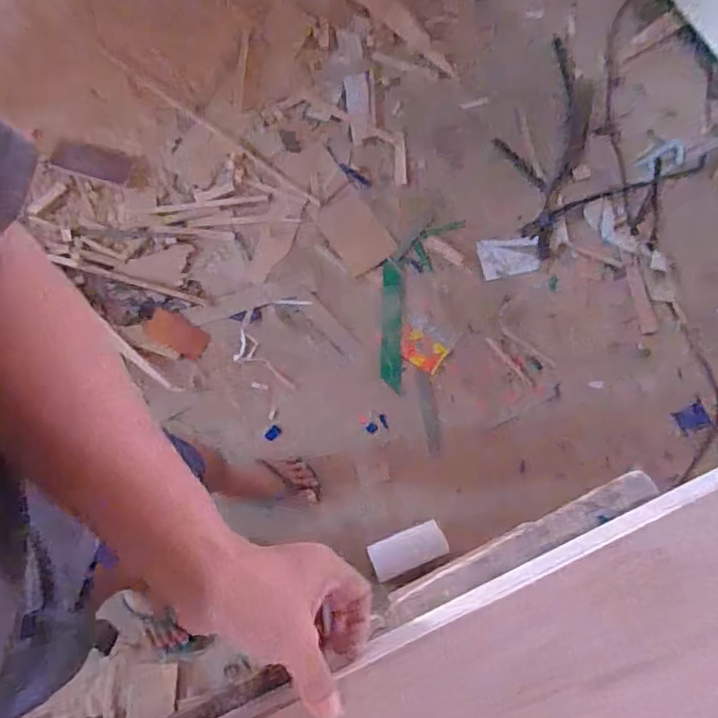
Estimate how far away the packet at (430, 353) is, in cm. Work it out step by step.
Opposite edges: (404, 327), (450, 354)
Real size: about 13.0 cm
Size in pixels = sqrt((450 - 404)^2 + (354 - 327)^2) = 53 px
Focal length: about 580 px
Distance from the camera = focal length * real size / size in pixels = 580 * 13.0 / 53 = 142.3 cm
